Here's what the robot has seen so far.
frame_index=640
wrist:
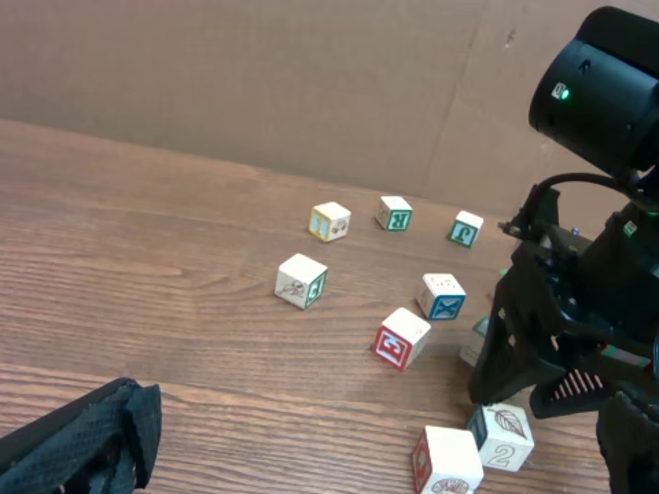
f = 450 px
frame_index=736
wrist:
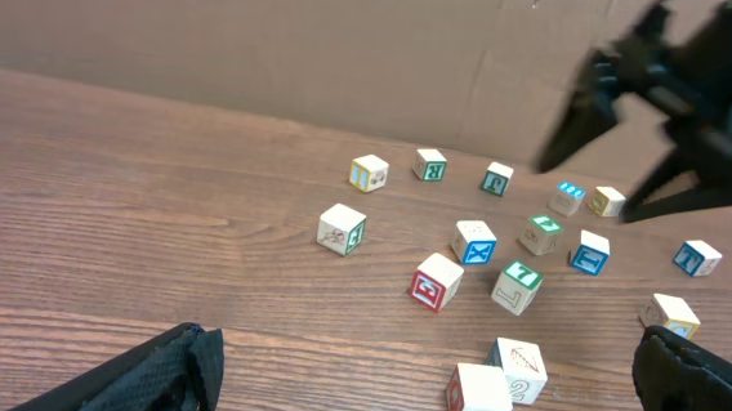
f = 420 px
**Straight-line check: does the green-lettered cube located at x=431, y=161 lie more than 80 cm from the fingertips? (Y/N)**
N

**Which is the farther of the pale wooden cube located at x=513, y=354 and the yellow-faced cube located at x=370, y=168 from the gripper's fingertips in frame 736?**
The yellow-faced cube

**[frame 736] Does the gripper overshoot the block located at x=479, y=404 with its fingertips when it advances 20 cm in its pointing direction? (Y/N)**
Y

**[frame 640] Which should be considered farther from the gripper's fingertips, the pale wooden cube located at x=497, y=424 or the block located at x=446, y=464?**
The pale wooden cube

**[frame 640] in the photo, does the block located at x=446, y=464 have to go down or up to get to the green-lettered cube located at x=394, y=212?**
Up

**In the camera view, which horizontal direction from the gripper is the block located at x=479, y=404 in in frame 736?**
Right

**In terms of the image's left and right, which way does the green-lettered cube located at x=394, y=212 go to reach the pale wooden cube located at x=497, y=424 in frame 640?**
Right

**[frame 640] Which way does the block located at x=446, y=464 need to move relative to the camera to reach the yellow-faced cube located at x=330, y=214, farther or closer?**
Farther

